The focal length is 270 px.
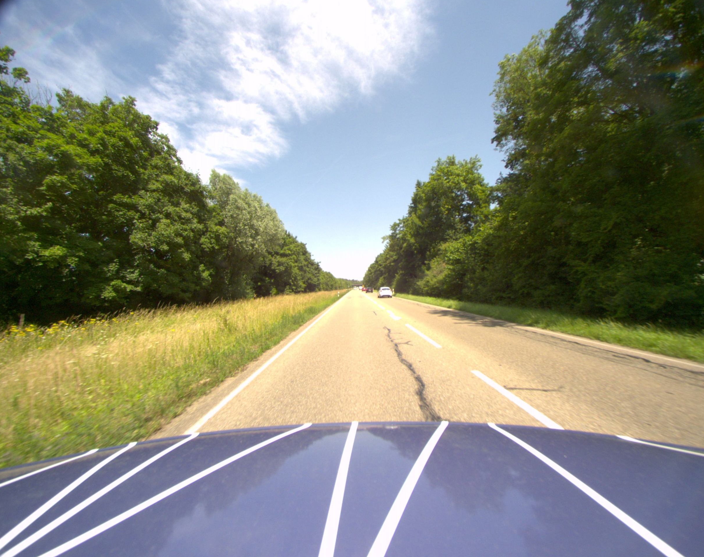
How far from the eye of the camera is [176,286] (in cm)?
1913

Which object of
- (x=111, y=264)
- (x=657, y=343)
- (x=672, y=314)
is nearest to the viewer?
(x=657, y=343)

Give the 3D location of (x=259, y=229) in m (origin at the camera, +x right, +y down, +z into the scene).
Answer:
(-10.75, -5.75, 31.64)

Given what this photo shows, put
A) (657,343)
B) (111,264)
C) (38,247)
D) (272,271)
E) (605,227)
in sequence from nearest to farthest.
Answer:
(657,343), (605,227), (38,247), (111,264), (272,271)

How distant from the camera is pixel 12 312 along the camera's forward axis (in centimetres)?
1645

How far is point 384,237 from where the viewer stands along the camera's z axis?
5781 cm

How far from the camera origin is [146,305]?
25.6m

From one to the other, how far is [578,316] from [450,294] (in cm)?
1457

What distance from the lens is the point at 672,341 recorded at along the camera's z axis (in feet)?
19.7

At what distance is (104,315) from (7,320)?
581 cm

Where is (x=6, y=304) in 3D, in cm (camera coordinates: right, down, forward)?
(-2006, 154, 1570)

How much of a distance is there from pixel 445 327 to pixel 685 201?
8.68 meters

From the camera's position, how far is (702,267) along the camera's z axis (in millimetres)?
8419

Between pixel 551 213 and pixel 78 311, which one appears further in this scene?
pixel 78 311

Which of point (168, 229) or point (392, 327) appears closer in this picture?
point (392, 327)

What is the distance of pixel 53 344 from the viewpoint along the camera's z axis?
28.4 ft

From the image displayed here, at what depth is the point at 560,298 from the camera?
13495mm

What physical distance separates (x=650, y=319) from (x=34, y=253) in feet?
79.0

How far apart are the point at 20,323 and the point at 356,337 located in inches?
844

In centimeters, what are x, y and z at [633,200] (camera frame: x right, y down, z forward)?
(982, -269, 921)

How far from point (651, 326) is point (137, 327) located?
19.7 metres

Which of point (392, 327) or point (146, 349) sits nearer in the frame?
point (146, 349)

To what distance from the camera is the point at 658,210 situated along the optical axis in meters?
8.86
